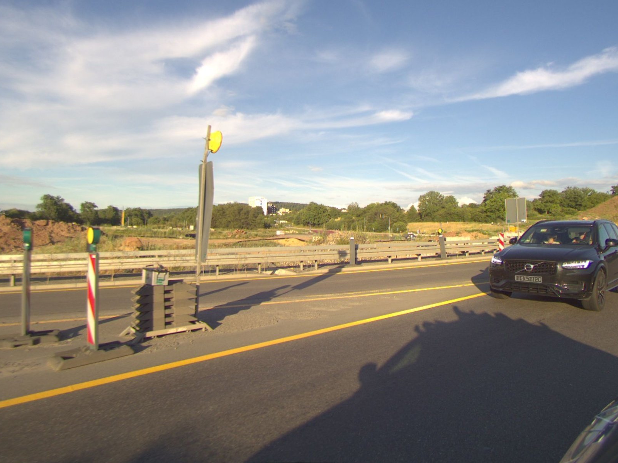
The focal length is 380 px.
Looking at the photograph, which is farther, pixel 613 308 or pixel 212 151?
pixel 613 308

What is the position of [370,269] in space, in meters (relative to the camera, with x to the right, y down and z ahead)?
(2.33, 1.40, 14.67)

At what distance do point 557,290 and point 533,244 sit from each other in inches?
43.9

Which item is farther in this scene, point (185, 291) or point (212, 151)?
point (185, 291)

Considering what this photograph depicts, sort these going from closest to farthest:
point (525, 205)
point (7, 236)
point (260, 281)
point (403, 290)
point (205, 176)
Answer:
point (205, 176), point (403, 290), point (260, 281), point (525, 205), point (7, 236)

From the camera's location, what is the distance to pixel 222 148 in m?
6.00

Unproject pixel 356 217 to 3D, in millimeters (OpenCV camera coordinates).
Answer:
(2753, -766, 22510)

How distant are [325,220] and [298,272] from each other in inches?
380

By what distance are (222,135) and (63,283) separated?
8.38 m

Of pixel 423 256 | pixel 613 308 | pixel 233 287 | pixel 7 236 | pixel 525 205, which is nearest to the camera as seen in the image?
pixel 613 308

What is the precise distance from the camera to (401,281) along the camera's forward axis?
11.4 m

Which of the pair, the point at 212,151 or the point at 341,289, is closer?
the point at 212,151

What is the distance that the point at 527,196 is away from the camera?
24961 mm

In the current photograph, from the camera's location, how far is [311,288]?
401 inches

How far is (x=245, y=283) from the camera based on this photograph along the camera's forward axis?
36.3 ft

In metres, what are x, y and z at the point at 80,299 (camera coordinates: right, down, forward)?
(-5.14, 1.48, 8.54)

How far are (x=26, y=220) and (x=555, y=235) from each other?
74570mm

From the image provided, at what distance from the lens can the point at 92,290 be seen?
32.9 ft

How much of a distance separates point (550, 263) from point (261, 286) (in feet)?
21.9

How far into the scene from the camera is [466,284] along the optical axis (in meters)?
10.5

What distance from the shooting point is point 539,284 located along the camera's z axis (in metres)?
7.50

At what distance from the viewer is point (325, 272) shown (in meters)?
13.8

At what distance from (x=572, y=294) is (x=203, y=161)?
6924mm
